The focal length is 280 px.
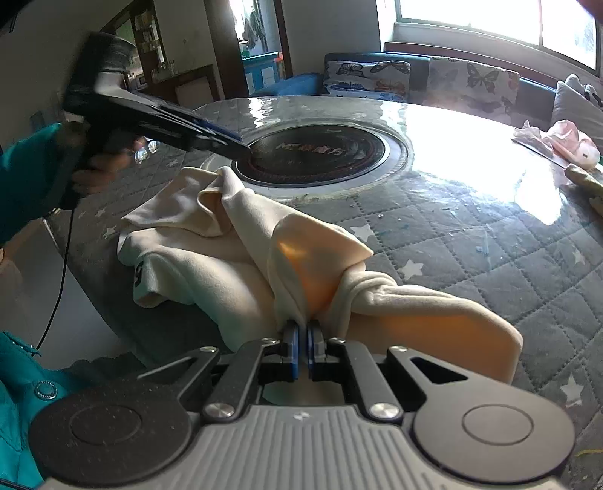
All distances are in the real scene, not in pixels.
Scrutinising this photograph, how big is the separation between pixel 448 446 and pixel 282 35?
2.599 metres

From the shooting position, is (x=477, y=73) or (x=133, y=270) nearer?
(x=133, y=270)

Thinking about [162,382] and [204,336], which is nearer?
[162,382]

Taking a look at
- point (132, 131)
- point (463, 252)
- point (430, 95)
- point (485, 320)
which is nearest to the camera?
point (485, 320)

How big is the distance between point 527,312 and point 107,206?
559mm

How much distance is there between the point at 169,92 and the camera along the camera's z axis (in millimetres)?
2507

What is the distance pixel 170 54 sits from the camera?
7.469 ft

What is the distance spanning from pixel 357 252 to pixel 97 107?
0.232 m

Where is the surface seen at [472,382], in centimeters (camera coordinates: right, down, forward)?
(4.5, 3.2, 5.9)

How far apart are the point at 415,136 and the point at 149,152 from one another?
55.6 centimetres

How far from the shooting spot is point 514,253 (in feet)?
0.663

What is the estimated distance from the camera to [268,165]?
1.255 ft

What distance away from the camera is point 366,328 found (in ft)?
0.452

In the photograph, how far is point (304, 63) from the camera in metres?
1.890

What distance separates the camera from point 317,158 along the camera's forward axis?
379mm

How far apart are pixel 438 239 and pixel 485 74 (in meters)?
1.766

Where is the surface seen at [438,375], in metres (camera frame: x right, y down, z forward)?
(0.040, 0.033, 0.070)

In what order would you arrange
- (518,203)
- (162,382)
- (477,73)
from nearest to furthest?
(162,382) < (518,203) < (477,73)

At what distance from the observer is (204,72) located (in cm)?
231.5

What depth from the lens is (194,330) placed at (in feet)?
0.640

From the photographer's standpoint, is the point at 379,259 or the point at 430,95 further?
the point at 430,95

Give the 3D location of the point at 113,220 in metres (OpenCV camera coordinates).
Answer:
(-0.277, -0.060, 0.342)

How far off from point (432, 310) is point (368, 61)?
2084 millimetres
